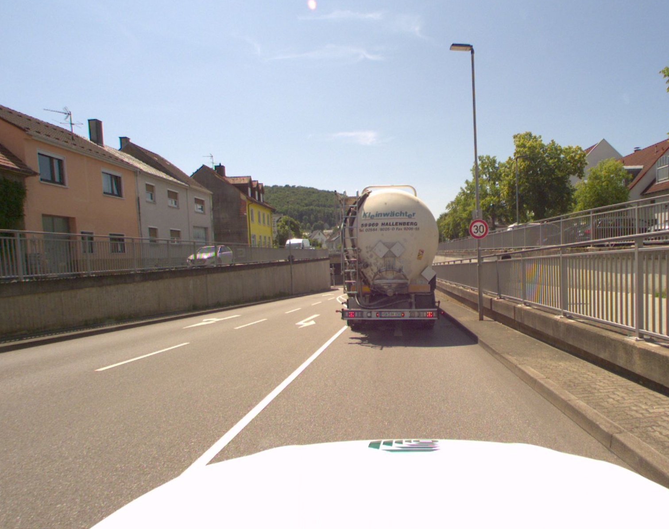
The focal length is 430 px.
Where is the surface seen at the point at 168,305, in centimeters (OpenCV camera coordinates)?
(-682, 174, 1930)

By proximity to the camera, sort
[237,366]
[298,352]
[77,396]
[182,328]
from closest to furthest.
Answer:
1. [77,396]
2. [237,366]
3. [298,352]
4. [182,328]

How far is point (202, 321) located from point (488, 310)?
10.5m

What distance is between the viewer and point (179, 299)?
66.9 feet

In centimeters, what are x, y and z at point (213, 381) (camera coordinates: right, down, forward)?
(-173, 171, 662)

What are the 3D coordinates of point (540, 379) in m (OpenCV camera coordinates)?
(2.76, 1.51, 5.36)

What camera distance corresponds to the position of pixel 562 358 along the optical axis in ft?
20.9

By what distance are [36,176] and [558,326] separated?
23.2 metres

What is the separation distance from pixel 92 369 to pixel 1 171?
1652cm

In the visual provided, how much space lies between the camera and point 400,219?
10.2 metres

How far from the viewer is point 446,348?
8.91 m

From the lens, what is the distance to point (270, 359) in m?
8.36

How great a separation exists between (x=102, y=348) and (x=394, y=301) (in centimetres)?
681

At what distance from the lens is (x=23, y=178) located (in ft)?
70.9

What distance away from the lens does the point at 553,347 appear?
7.36m

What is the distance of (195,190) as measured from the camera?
39.9 meters

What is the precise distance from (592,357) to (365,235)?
5740 millimetres

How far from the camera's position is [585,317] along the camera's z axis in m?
6.36

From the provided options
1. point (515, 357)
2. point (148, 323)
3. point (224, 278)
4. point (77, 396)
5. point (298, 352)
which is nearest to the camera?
point (77, 396)

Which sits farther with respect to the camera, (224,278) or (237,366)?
(224,278)

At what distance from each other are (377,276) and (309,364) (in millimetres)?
3358

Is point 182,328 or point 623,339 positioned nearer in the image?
point 623,339

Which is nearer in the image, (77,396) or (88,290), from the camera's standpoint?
(77,396)
